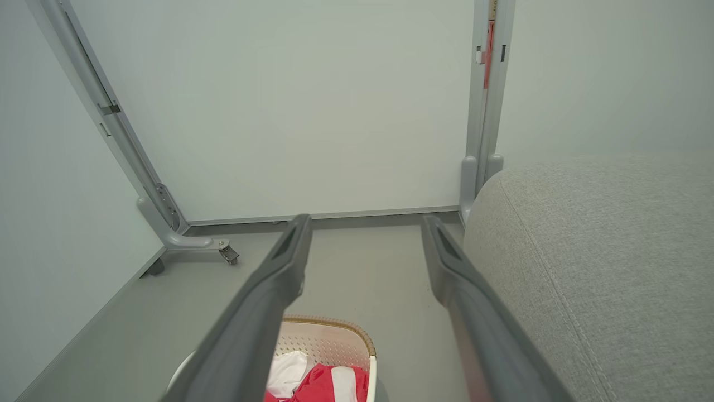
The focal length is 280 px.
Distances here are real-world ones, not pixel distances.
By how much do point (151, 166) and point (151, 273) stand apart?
348 millimetres

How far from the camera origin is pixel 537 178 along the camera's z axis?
0.398 meters

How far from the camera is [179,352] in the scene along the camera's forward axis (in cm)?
62.6

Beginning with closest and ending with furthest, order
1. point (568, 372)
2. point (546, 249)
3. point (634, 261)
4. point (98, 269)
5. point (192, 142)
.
point (568, 372) < point (634, 261) < point (546, 249) < point (98, 269) < point (192, 142)

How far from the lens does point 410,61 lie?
63.4cm

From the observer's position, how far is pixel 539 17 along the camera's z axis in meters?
0.560

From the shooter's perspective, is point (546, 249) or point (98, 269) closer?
point (546, 249)

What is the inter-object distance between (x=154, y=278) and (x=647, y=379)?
1.093 m

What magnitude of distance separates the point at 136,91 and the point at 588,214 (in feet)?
3.345

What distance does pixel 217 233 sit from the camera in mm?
1004

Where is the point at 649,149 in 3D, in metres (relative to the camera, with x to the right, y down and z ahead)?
(0.750, -0.130, 0.666)

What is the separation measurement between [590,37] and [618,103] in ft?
0.585

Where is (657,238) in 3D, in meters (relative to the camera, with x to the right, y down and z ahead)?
(0.295, 0.037, 0.254)

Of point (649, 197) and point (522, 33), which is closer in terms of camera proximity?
point (649, 197)

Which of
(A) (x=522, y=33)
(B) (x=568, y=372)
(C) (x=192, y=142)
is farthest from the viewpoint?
(C) (x=192, y=142)

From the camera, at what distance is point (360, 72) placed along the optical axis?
0.657 meters

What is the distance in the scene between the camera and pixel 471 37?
0.597 metres

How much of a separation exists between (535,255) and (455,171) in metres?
0.489

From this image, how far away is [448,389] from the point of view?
48.3cm

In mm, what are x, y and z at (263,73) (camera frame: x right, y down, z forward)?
(-233, -318, 678)

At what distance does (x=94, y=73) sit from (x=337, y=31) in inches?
26.45

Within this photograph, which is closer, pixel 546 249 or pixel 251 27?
pixel 546 249

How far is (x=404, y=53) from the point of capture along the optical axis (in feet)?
2.056
